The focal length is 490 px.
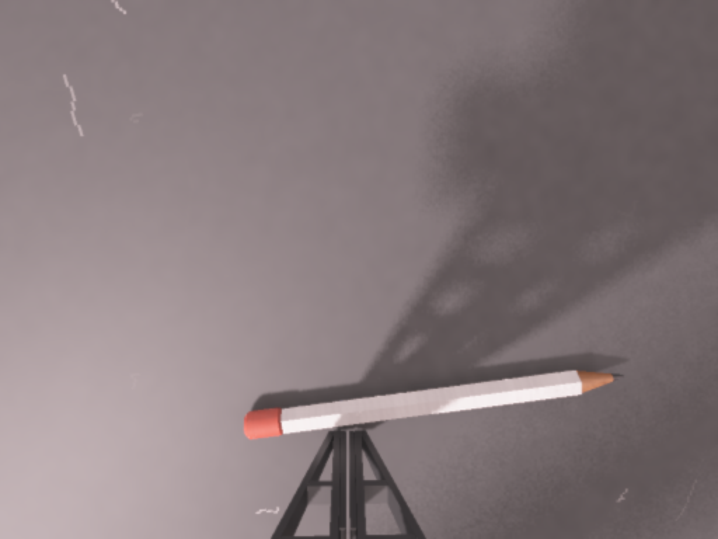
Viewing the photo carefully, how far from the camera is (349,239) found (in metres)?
0.13

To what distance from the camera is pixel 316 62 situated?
0.12 meters

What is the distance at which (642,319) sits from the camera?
0.14 m

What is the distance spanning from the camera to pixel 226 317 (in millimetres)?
137

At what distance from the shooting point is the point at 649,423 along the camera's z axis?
0.498 ft

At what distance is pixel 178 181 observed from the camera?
12.6 cm

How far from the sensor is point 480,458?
6.04 inches

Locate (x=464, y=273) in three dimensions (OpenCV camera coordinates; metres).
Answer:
(0.029, 0.001, 0.136)

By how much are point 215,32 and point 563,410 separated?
14.2 centimetres

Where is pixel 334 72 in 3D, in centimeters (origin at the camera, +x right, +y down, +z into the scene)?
(-0.6, -4.8, 12.0)

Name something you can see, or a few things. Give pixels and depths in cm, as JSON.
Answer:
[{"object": "pencil", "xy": [421, 402], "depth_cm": 13.9}]

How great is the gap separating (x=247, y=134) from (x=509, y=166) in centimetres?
6.8

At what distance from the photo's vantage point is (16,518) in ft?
0.51
